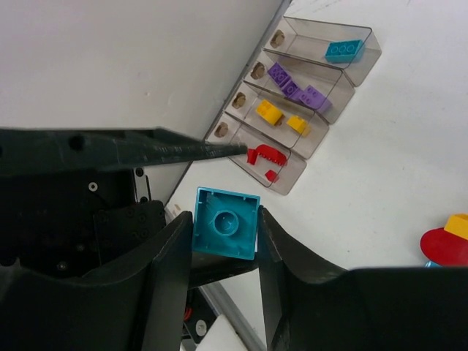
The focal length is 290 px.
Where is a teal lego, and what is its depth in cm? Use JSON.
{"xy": [224, 222], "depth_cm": 14.6}
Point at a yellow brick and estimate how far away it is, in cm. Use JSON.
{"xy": [457, 224], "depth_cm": 31.3}
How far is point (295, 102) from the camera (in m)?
0.557
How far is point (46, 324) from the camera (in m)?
0.038
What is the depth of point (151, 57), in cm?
67.2
